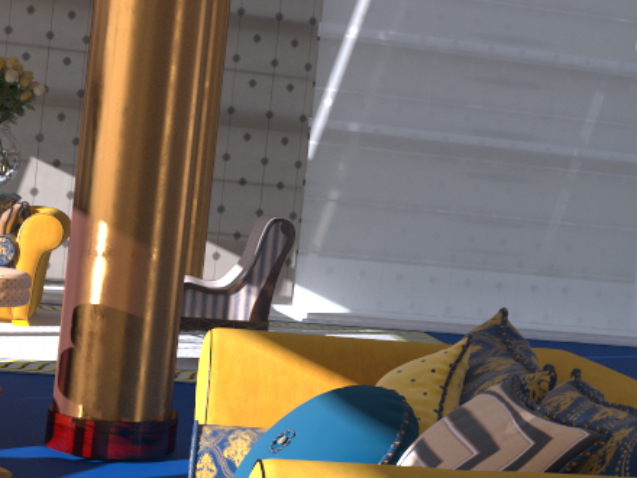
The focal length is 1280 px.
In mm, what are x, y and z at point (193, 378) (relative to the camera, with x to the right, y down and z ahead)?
(-733, 824, 7742)

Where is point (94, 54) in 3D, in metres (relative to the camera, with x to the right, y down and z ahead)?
(-0.93, -0.77, 5.46)

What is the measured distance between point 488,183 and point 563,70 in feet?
4.31

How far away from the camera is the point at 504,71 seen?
39.3 feet

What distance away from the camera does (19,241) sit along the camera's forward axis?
9.42 metres

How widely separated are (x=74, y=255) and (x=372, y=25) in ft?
22.2

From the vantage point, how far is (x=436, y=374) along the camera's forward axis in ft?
9.22

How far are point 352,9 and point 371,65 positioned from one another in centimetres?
54

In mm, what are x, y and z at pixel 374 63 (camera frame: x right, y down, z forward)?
(513, -1620, 11776)

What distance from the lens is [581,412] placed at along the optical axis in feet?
7.71

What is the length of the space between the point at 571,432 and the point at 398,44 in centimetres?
991

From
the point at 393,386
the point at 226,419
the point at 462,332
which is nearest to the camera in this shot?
the point at 393,386

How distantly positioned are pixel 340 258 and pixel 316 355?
8.57 m

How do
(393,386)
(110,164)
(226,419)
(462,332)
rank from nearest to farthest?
(393,386) → (226,419) → (110,164) → (462,332)

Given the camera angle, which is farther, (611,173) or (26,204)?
(611,173)

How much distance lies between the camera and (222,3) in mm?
9965

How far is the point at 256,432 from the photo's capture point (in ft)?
10.0

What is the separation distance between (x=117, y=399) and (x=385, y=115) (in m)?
6.80

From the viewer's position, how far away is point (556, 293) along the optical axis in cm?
1218

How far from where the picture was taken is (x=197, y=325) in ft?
27.0

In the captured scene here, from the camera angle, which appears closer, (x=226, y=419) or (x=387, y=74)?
(x=226, y=419)

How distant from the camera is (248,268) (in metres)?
8.31

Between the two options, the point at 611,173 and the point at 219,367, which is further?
the point at 611,173
